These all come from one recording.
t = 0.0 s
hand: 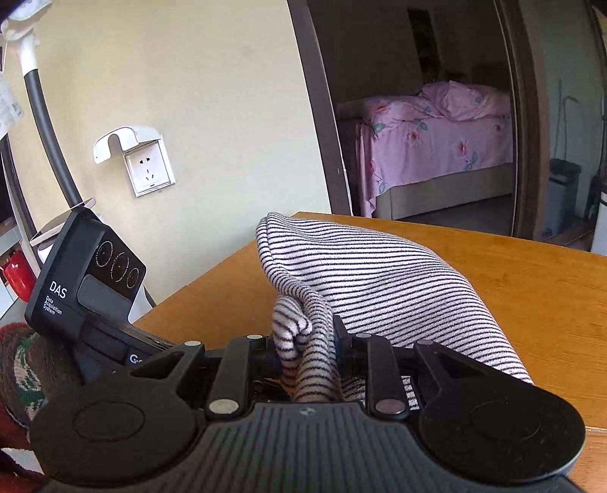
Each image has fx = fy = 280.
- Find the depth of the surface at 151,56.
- 38.7cm
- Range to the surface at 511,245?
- 30.0cm
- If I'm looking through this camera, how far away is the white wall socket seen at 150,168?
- 48.3cm
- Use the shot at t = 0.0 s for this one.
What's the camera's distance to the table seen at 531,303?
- 21.3cm
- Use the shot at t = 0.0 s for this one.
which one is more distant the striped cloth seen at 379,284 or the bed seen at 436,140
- The bed
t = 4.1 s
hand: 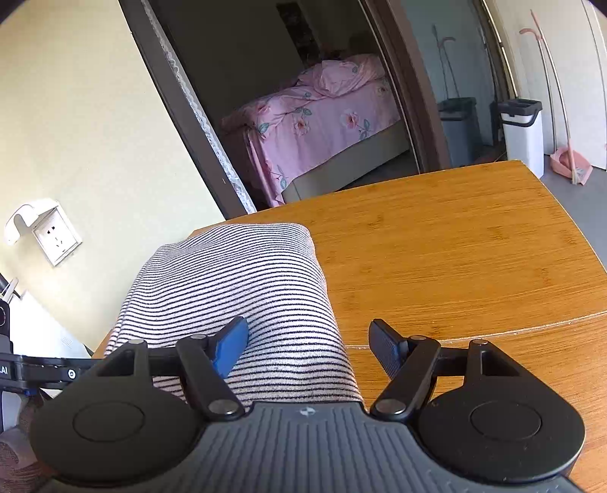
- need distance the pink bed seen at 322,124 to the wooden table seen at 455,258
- 128.9cm
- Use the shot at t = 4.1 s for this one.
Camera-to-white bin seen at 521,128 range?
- 86.8cm
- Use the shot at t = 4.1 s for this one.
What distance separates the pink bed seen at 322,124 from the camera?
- 131.4cm
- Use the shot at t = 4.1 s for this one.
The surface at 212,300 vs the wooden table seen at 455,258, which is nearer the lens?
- The surface at 212,300
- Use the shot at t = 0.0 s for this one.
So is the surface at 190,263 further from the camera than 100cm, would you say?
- No
